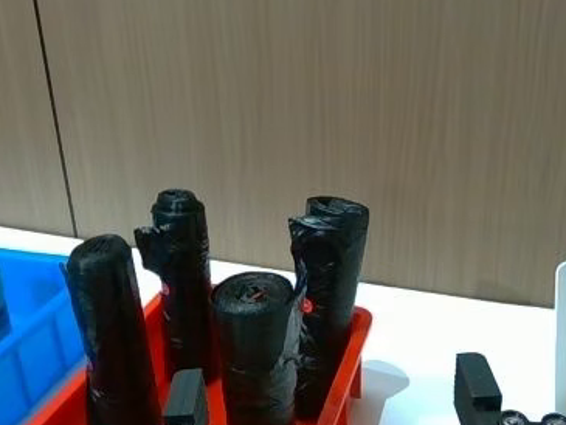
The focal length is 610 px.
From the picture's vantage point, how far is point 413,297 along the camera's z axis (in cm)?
63.5

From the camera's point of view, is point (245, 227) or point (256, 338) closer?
point (256, 338)

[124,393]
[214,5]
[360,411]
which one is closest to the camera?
[124,393]

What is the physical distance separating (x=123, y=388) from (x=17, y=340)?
11.8 centimetres

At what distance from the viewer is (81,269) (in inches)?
14.52

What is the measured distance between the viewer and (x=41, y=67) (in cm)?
70.9

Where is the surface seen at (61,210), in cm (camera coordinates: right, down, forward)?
(-27.8, -0.4, 78.4)

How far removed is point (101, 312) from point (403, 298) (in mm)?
349

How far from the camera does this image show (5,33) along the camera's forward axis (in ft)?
2.326

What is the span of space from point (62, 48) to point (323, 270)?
44.1 cm

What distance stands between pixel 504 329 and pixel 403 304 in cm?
10.2

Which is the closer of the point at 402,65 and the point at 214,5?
the point at 402,65

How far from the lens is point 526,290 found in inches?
23.70

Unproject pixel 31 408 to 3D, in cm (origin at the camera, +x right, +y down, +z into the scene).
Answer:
(-19.7, 15.4, 49.6)

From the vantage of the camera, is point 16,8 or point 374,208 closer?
point 374,208

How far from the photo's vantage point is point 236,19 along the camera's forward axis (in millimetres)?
602

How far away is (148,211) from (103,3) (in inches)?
9.40

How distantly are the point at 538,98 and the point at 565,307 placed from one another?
0.639 feet

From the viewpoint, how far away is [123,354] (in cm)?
39.2

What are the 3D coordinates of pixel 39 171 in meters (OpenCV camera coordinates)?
(-0.301, -0.052, 0.771)

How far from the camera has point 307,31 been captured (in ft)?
1.903

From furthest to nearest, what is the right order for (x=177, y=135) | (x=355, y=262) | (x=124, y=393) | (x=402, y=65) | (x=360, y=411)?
(x=177, y=135) > (x=402, y=65) > (x=360, y=411) > (x=355, y=262) > (x=124, y=393)

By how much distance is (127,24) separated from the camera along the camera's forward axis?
649 mm
